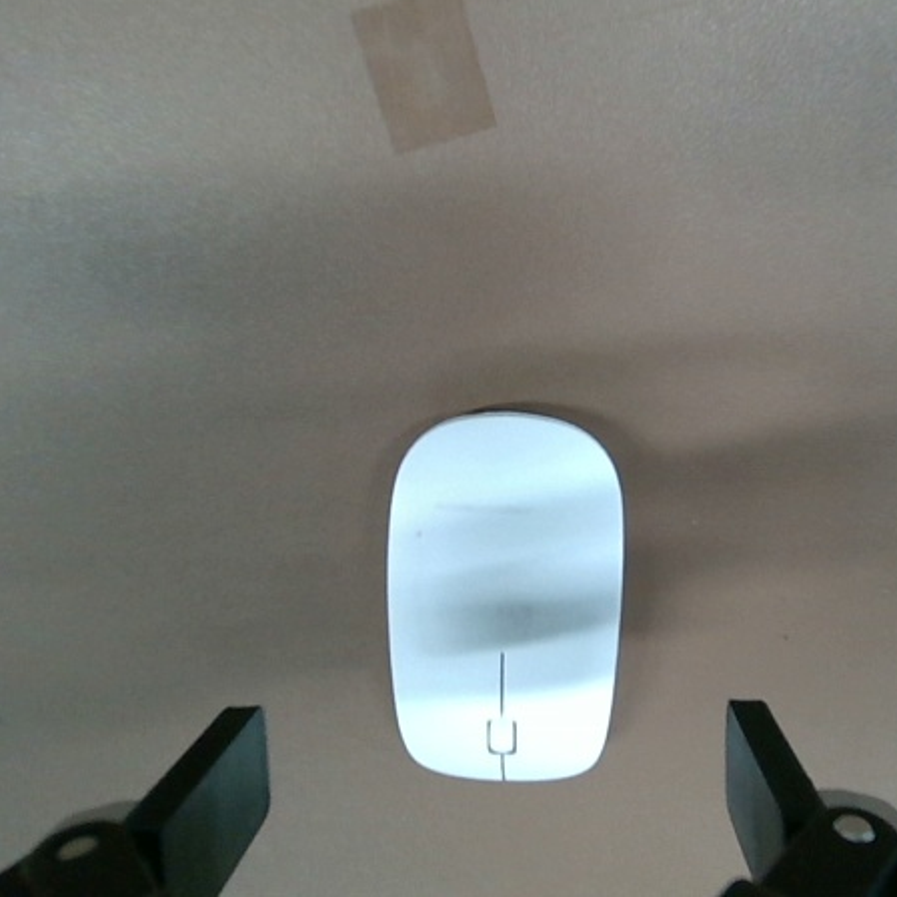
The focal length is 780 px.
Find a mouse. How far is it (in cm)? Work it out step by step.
Location: (505, 527)
Endpoints: (387, 596), (621, 596)
Apparent span = 621 - 387 = 234 px
Physical span ~ 5.9 cm
Depth = focal length * physical span / apparent span = 780 * 5.9 / 234 = 19.7 cm
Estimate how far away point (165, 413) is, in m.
0.19
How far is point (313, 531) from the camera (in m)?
0.20
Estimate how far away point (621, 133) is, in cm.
16.9
